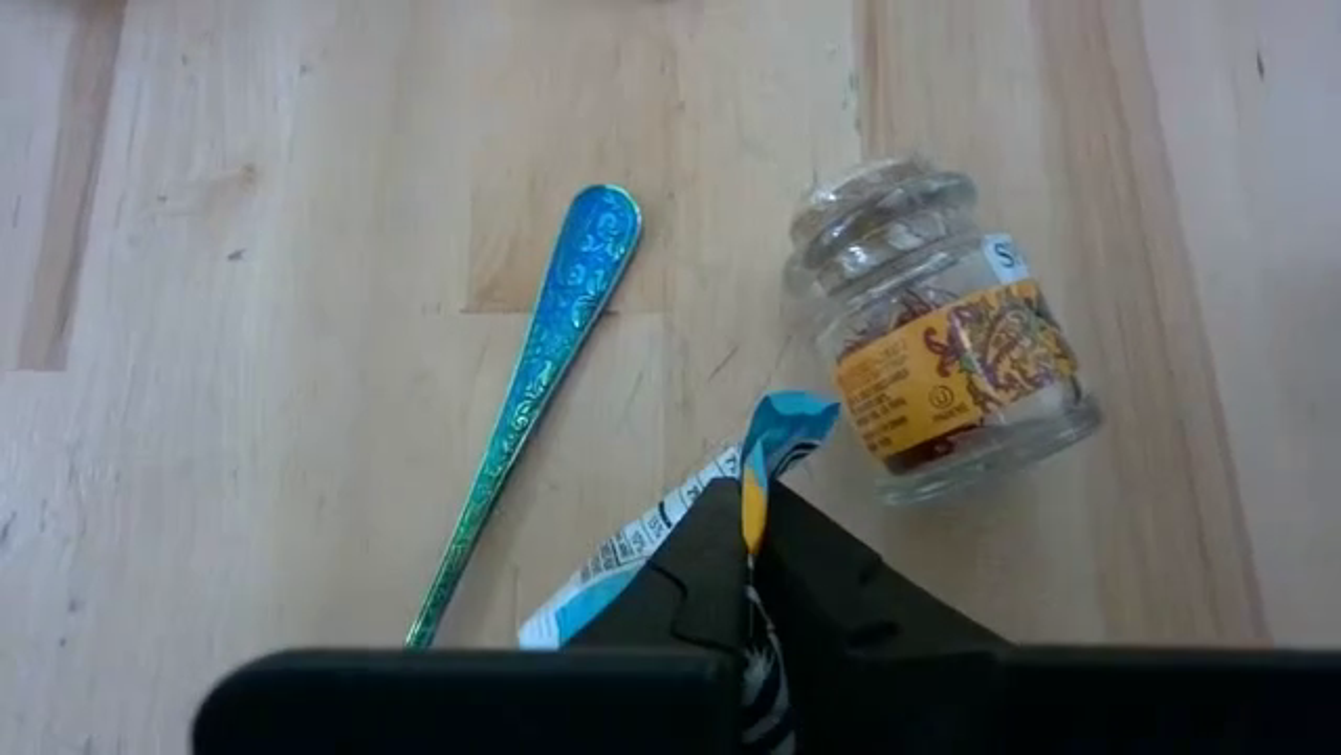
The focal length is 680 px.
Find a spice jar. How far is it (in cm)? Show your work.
Location: (937, 334)
Edges: (858, 168), (1001, 469)
Span in the image = √((1001 - 858)² + (469 - 168)²) = 333 px
Physical span ≈ 5.8 cm
Distance = focal length × physical span / span in the image = 680 × 5.8 / 333 = 11.8 cm
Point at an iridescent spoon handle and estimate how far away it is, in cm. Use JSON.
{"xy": [602, 223], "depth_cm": 15.2}
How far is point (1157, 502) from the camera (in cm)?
14.3
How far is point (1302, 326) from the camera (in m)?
0.15
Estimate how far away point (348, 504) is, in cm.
14.3
